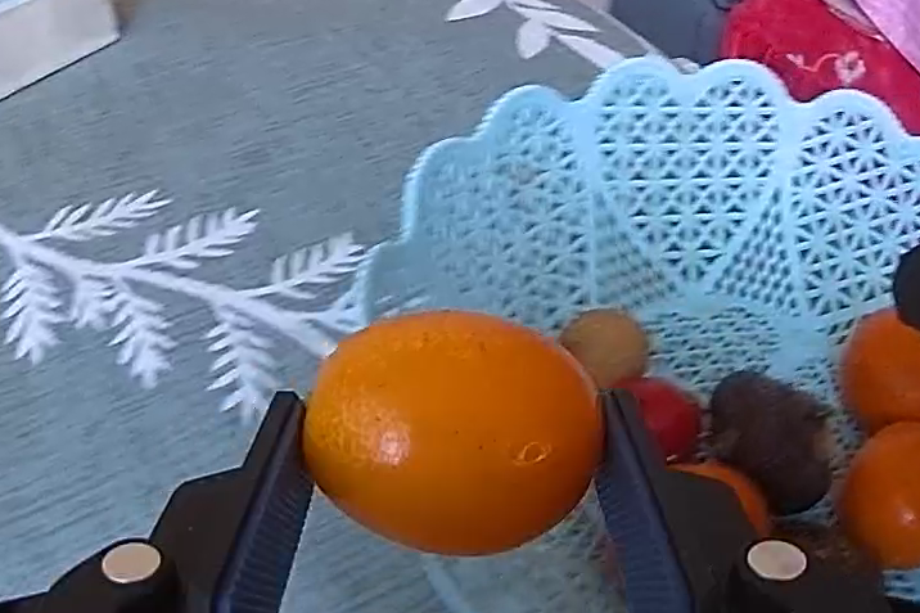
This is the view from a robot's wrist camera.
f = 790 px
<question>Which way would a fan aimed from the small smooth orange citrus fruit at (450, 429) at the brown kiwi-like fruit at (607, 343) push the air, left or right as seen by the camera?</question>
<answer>right</answer>
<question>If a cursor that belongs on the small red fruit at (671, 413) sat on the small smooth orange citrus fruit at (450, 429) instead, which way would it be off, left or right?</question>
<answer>left</answer>
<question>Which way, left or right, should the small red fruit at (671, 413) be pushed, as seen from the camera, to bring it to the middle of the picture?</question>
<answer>left</answer>
